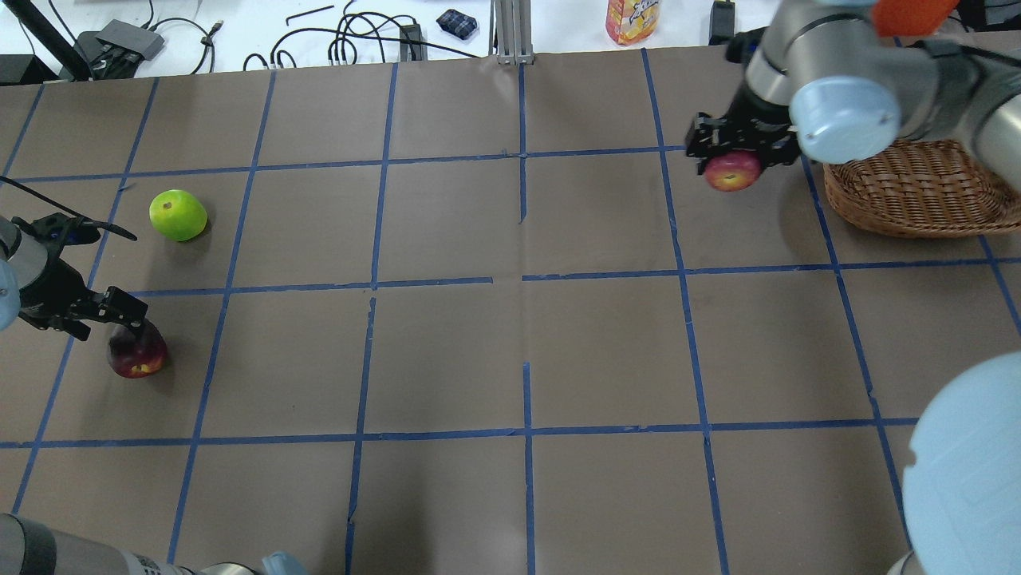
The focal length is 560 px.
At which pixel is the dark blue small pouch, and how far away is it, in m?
(461, 25), 1.206 m
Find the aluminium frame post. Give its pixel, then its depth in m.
(514, 17), 0.976 m
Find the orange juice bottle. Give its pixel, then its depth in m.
(627, 21), 1.166 m
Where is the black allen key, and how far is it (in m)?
(323, 9), 1.284 m
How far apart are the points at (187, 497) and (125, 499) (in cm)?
8.7
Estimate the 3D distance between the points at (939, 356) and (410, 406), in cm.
76.5
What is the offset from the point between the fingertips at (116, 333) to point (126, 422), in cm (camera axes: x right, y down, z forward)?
0.9, 13.3, 0.9
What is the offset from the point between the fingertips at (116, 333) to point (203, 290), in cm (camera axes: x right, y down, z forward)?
7.9, -6.3, 9.0
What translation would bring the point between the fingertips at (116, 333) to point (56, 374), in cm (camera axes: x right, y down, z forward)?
-12.5, 6.7, 4.6
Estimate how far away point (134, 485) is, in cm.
78.0
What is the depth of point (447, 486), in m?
0.76
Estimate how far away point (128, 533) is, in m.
0.76
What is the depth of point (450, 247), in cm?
91.3
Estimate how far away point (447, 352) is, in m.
0.84
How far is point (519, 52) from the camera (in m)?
1.04
